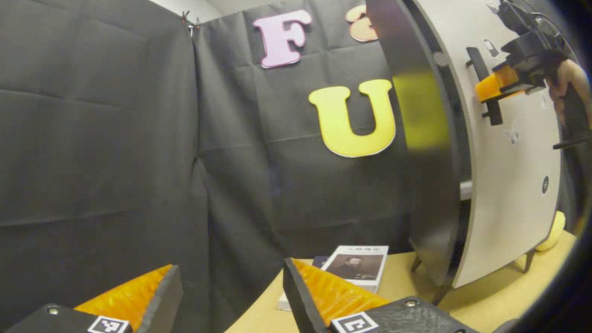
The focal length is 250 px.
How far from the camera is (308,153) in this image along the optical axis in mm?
1018

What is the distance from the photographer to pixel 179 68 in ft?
3.189

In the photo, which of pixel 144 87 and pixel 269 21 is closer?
pixel 144 87

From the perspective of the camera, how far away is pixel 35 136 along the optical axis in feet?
1.167

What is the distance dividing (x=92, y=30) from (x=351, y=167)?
1.179 m

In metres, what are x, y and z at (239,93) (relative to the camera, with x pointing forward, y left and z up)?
(1.062, 0.253, 0.381)

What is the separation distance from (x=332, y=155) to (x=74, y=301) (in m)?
1.097

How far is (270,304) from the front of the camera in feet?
2.090

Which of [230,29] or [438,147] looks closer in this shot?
[438,147]

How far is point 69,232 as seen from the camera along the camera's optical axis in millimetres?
431

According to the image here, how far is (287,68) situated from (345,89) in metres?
0.289

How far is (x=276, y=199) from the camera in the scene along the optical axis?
1046 mm

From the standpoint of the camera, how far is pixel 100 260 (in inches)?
19.92

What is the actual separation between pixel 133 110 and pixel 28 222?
580 millimetres

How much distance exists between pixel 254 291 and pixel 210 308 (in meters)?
0.238

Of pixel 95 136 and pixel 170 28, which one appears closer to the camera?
pixel 95 136

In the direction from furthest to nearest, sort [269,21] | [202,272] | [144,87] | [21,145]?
[269,21], [202,272], [144,87], [21,145]

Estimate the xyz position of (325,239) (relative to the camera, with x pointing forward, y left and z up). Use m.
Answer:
(1.018, -0.143, -0.352)

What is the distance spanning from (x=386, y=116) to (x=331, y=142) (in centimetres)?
26.7

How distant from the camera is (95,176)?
54.3cm

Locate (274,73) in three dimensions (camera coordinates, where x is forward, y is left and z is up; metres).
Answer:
(1.053, 0.082, 0.485)

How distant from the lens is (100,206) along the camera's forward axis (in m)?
0.544

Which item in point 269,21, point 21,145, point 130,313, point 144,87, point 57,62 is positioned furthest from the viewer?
point 269,21
